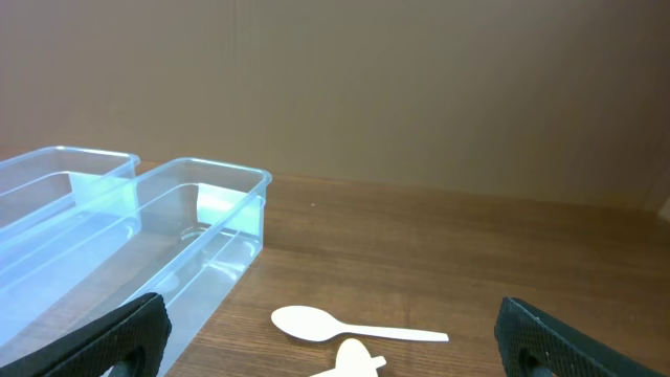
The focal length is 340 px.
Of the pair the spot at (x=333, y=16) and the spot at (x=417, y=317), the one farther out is the spot at (x=333, y=16).
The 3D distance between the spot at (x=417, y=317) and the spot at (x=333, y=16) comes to 0.435 metres.
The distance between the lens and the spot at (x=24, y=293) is 0.296 metres.
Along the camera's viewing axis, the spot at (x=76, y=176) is 0.432 metres out.
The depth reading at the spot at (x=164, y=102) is 0.598 metres.
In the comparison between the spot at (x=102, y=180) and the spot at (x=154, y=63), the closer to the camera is the spot at (x=102, y=180).
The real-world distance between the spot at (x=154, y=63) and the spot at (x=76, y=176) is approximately 0.239 metres.
